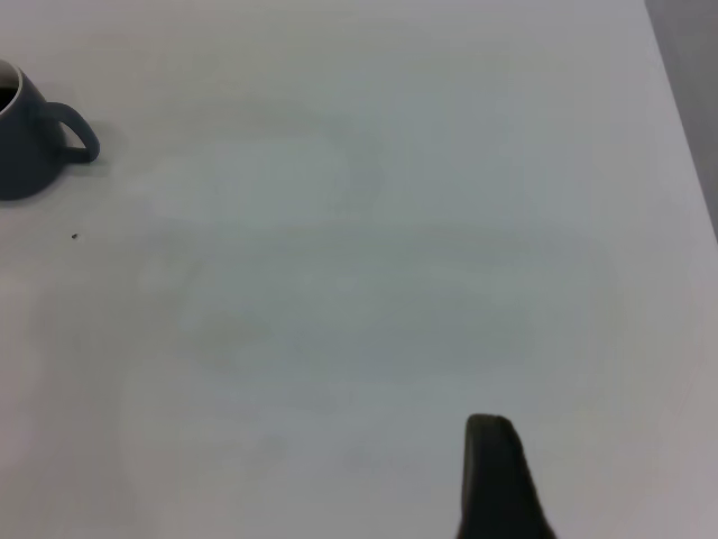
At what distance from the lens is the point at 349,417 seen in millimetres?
478

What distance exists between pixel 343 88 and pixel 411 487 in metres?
0.36

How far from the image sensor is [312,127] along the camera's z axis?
0.60 m

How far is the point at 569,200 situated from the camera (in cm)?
56.9

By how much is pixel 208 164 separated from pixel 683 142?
413 mm

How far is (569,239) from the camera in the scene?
0.55m

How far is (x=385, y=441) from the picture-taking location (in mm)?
470

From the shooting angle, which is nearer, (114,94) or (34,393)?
(34,393)

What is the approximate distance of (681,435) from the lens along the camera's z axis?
476 mm

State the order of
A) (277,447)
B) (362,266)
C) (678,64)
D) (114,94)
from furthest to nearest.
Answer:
(678,64)
(114,94)
(362,266)
(277,447)

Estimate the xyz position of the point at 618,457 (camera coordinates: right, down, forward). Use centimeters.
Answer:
(18.0, 12.4, 46.7)

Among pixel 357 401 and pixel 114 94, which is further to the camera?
pixel 114 94

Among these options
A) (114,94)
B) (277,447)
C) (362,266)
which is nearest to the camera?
(277,447)

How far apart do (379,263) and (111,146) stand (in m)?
0.26

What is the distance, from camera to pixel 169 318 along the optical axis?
513mm

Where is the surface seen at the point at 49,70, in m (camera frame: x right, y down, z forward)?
(-0.278, -0.188, 0.632)

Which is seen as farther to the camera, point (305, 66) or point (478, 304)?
point (305, 66)

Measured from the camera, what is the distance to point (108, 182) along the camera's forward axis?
22.52 inches

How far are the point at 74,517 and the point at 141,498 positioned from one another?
0.04m

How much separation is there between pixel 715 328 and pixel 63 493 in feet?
1.56

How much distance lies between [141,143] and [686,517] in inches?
19.83

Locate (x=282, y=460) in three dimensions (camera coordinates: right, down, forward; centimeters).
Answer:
(-4.8, 12.6, 46.3)

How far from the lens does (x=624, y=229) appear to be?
1.825 feet
